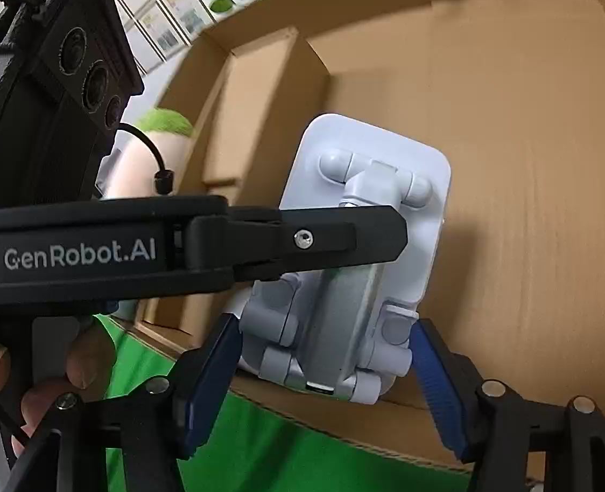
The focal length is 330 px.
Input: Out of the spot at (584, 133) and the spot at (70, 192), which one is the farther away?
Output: the spot at (584, 133)
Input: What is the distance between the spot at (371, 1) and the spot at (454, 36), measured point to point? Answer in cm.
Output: 9.6 centimeters
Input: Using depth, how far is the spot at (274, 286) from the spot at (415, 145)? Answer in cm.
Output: 8.0 centimeters
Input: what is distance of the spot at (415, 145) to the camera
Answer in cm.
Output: 12.6 centimeters
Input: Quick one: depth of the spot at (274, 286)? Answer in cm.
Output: 12.0 centimeters
